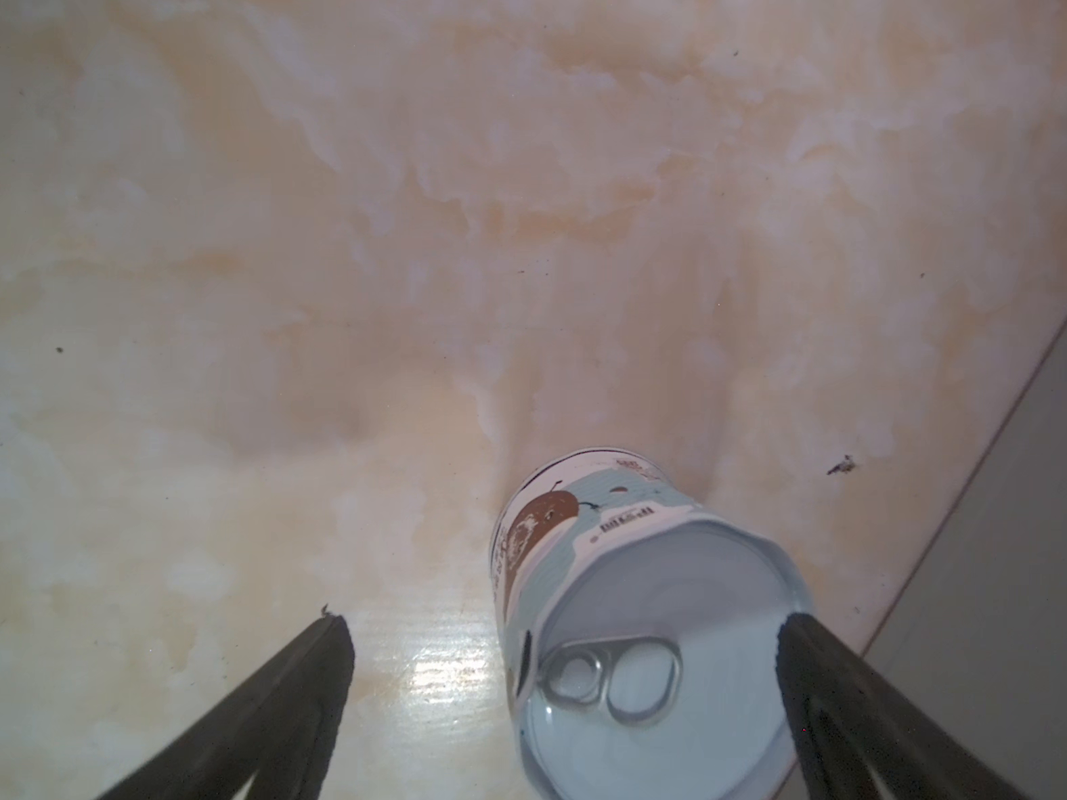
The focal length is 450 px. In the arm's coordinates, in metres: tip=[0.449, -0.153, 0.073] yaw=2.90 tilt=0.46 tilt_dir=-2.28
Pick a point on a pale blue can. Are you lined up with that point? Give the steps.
Pale blue can: at (648, 634)
Where the gripper would land: (553, 643)
Error right in the image ≈ 0.022 m
Error up in the image ≈ -0.001 m
Image right, in the arm's axes = (cos(yaw), sin(yaw)) = (cos(2.90), sin(2.90)) = (-0.971, 0.239)
Image up, in the arm's axes = (-sin(yaw), cos(yaw)) = (-0.239, -0.971)
Move = error right × image right + error up × image up = 0.022 × (-0.971, 0.239) + (-0.001) × (-0.239, -0.971) = (-0.021, 0.006) m
Goal = tip + move = (0.449, -0.153) + (-0.021, 0.006) = (0.428, -0.147) m
Length of the move = √((-0.021)² + 0.006²) = 0.022 m
Lined up (within 0.02 m)? 0.022 ≥ 0.02, so no
